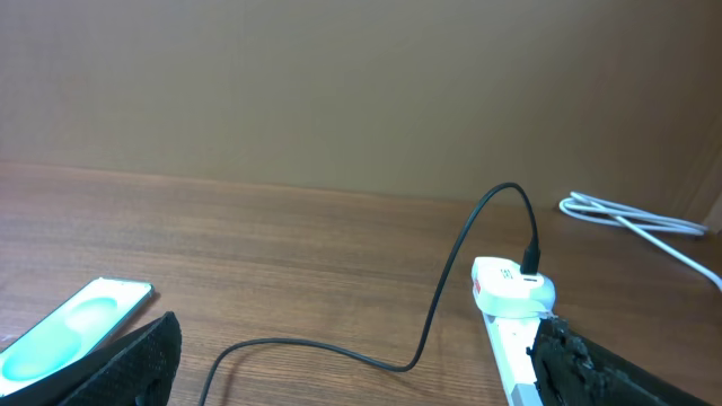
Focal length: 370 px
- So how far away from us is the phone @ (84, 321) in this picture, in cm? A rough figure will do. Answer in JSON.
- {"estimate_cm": 32}
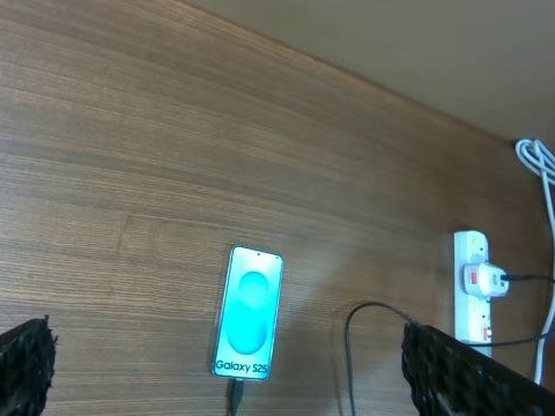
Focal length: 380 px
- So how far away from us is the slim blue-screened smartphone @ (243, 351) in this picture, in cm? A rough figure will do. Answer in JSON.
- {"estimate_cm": 42}
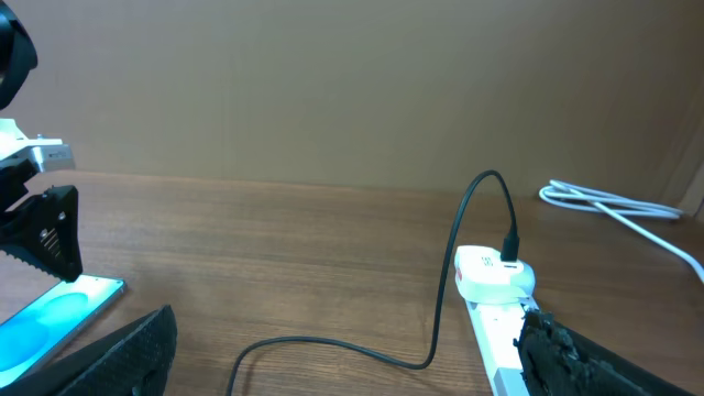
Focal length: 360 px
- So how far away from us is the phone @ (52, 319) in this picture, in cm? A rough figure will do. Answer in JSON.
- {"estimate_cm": 32}
